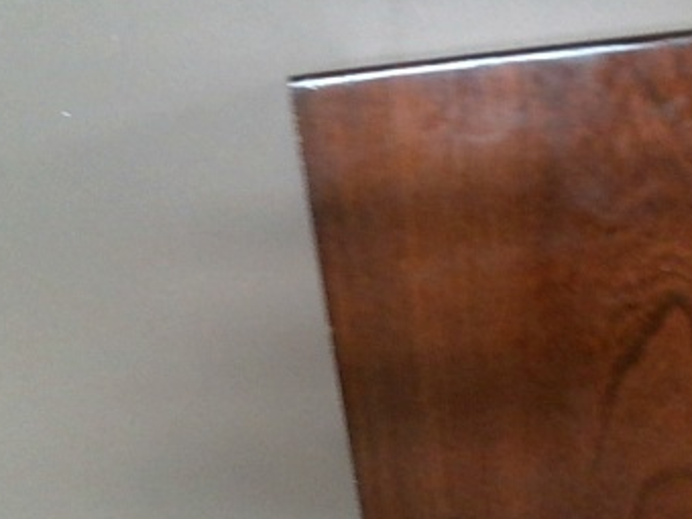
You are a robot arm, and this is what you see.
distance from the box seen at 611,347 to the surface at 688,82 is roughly 12.1 cm
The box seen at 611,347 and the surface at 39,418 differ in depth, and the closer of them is the box seen at 611,347.
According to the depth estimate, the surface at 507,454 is 36.9 cm from the camera.
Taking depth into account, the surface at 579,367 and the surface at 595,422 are 2.9 cm apart.
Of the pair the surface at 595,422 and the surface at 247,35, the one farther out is the surface at 247,35.
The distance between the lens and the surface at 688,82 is 31.4 cm.
